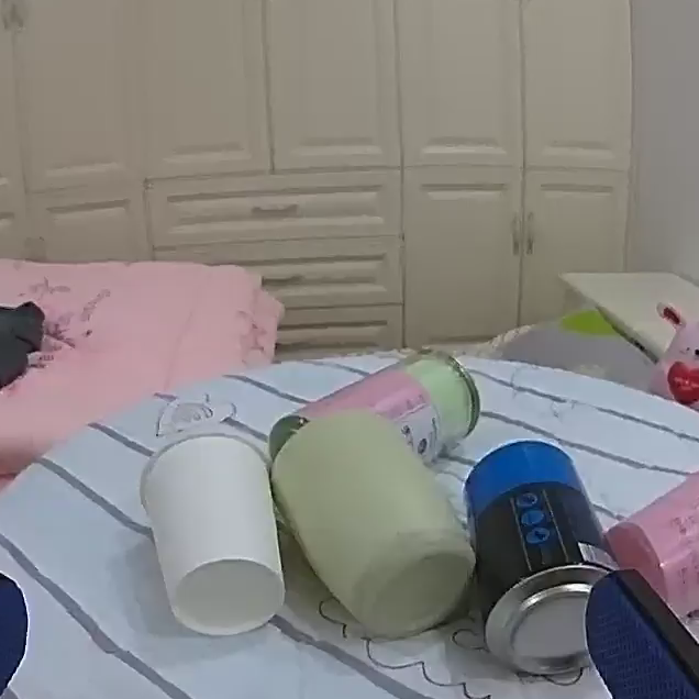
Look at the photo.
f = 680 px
Q: left or right: which way should the blue-and-black can @ 533,521 move to be centred horizontally in the shot?
A: left
Q: Is the white paper cup @ 203,487 more than 97 mm wide from edge to edge? Answer yes or no.
A: No.
Q: Imagine someone sliding the green cup @ 368,511 over to the white paper cup @ 203,487. Right or left, in the image?
A: left
Q: Is a gripper opening of 200 mm wide enough to fit around the green cup @ 368,511? Answer yes or no.
A: Yes.
